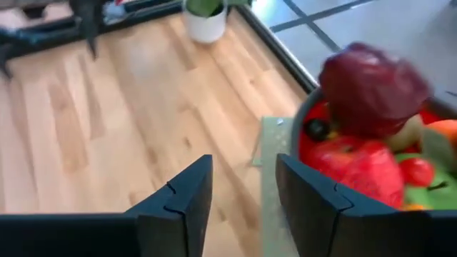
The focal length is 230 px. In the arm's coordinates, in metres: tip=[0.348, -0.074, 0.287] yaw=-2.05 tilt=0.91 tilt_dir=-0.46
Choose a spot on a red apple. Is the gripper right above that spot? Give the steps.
Red apple: pixel (350, 168)
Spot straight below the gripper: (237, 237)
Error right in the picture ≈ 0.078 m
Error up in the picture ≈ 0.023 m
Picture right, in the arm's axes = (cos(yaw), sin(yaw)) = (cos(-2.05), sin(-2.05)) = (-0.461, -0.887)
Picture up, in the arm's axes = (-sin(yaw), cos(yaw)) = (0.887, -0.461)
Move = error right · picture right + error up · picture up = 0.078 · (-0.461, -0.887) + 0.023 · (0.887, -0.461) = (-0.016, -0.080) m
Goal = tip + move = (0.348, -0.074) + (-0.016, -0.080) = (0.332, -0.154) m
Length of the move = √((-0.016)² + (-0.080)²) = 0.082 m
Lined up (within 0.02 m)? 0.082 ≥ 0.02, so no
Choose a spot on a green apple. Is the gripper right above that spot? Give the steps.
Green apple: pixel (442, 181)
Spot straight below the gripper: (237, 237)
Error right in the picture ≈ 0.173 m
Error up in the picture ≈ 0.023 m
Picture right, in the arm's axes = (cos(yaw), sin(yaw)) = (cos(-2.05), sin(-2.05)) = (-0.461, -0.887)
Picture up, in the arm's axes = (-sin(yaw), cos(yaw)) = (0.887, -0.461)
Move = error right · picture right + error up · picture up = 0.173 · (-0.461, -0.887) + 0.023 · (0.887, -0.461) = (-0.059, -0.164) m
Goal = tip + move = (0.348, -0.074) + (-0.059, -0.164) = (0.289, -0.238) m
Length of the move = √((-0.059)² + (-0.164)²) = 0.174 m
Lined up (within 0.02 m)? 0.174 ≥ 0.02, so no
